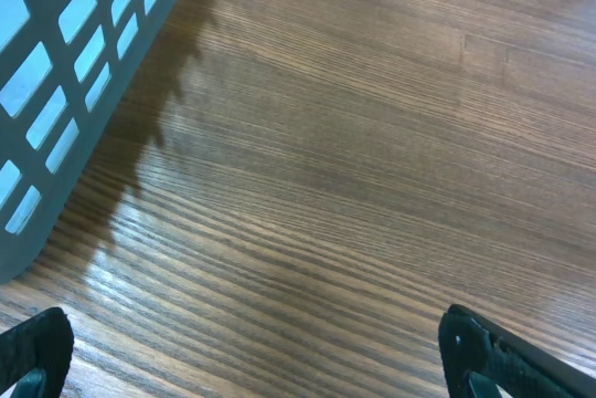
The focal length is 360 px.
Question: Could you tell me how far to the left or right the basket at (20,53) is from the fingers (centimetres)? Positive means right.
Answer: -7.5

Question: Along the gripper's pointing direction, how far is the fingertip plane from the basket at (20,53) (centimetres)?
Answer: 5.1

